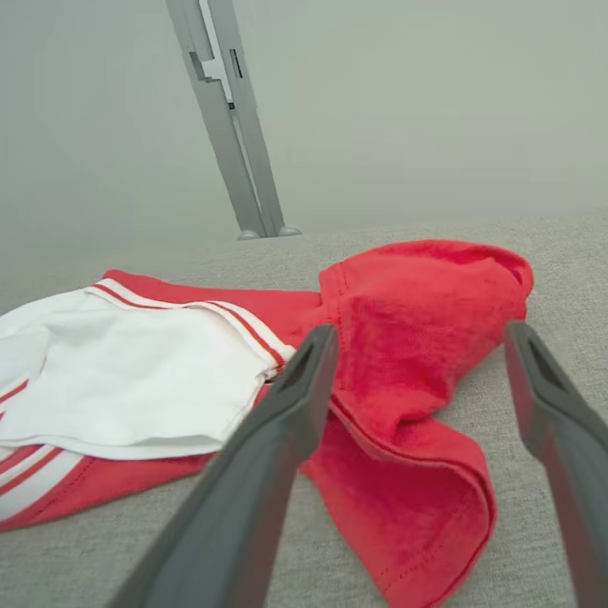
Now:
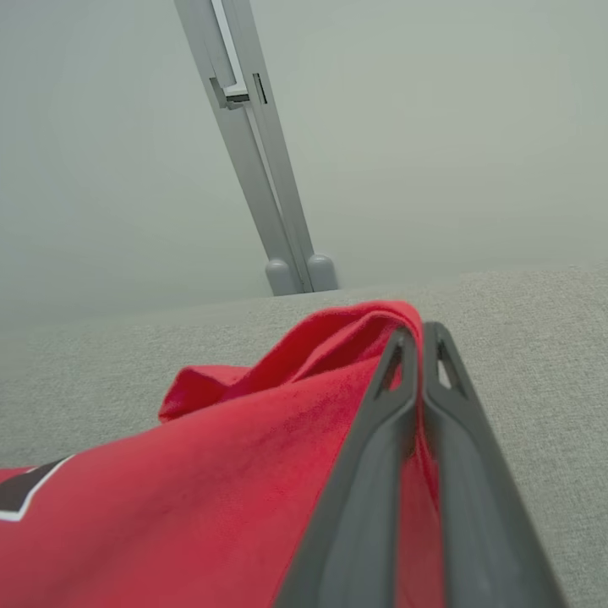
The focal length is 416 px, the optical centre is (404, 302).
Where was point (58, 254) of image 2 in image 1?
[37, 222]
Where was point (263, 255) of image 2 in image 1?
[235, 226]
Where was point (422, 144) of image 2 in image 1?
[385, 121]
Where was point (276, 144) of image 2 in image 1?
[250, 117]
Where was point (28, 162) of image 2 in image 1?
[13, 129]
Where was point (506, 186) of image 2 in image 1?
[464, 164]
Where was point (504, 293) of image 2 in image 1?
[447, 228]
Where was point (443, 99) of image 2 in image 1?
[403, 79]
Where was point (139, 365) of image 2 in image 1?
hidden
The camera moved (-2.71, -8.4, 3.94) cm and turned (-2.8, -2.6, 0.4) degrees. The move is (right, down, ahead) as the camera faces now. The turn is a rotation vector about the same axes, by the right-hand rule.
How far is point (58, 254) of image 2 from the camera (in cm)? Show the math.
In image 1: (37, 222)
Lens distortion: too large to triangulate
Estimated depth ≈ 62.8 cm
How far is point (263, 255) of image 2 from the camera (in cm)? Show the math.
In image 1: (235, 226)
Lens distortion: small
Without the rotation = (235, 226) rotated by (2.8, 2.6, -0.4) degrees = (254, 207)
Disparity in y = 207 - 255 = -48 px
Pixels from centre = 207 - 302 = -95 px
Depth = (focal length × move down - pixels from centre × move ahead) / disparity = (416 × (-8.4) - (-95) × 3.94) / (-48) = (-3494.4 - (-374.3)) / (-48) = -3120.1 / (-48) = 65.0 cm
